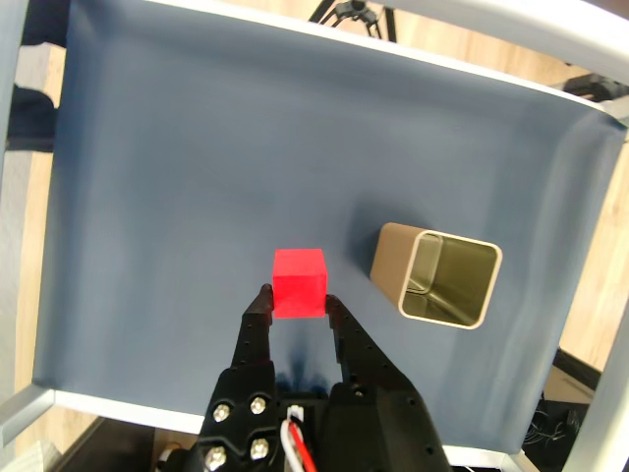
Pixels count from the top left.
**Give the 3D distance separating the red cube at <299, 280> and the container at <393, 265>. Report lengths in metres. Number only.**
0.120

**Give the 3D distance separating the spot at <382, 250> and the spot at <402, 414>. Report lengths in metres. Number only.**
0.189

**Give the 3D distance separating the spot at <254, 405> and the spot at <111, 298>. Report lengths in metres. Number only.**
0.264

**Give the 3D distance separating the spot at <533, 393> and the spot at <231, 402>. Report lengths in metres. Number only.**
0.407

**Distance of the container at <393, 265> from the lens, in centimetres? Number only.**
22.4

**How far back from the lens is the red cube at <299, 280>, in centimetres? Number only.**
13.9

